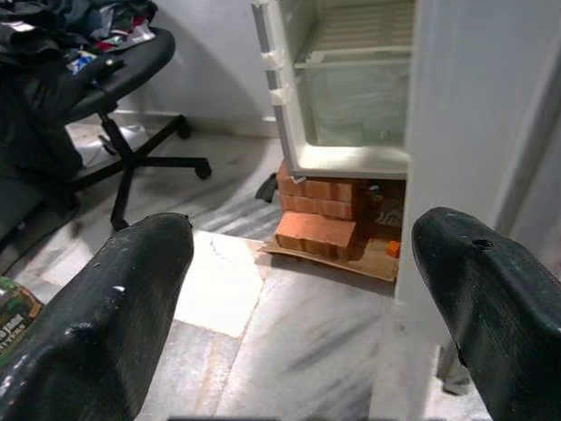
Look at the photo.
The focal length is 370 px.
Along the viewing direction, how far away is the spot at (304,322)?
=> The picture puts the spot at (304,322) at a depth of 89.9 centimeters.
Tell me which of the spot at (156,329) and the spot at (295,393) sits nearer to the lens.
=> When the spot at (156,329) and the spot at (295,393) are compared by distance to the camera, the closer is the spot at (156,329).
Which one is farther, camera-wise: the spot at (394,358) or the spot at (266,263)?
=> Measured from the camera, the farther of the spot at (394,358) and the spot at (266,263) is the spot at (266,263).
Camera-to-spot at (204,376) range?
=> The spot at (204,376) lies at roughly 85.7 centimeters from the camera.
